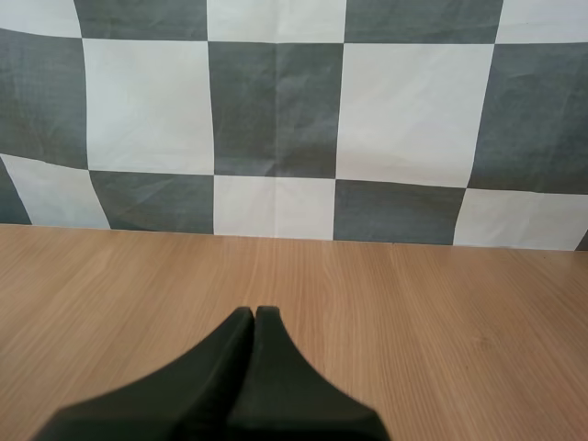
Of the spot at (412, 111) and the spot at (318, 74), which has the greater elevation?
The spot at (318, 74)
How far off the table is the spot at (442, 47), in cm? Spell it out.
Twenty-two centimetres
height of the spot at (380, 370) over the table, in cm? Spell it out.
Zero centimetres
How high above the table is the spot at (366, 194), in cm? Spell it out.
Five centimetres
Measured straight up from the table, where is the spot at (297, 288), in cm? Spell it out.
Zero centimetres
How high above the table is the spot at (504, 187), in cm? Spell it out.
Eight centimetres
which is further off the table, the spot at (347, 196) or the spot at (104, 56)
The spot at (104, 56)
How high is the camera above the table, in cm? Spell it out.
Twenty-four centimetres
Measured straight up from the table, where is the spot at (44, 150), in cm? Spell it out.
Eight centimetres
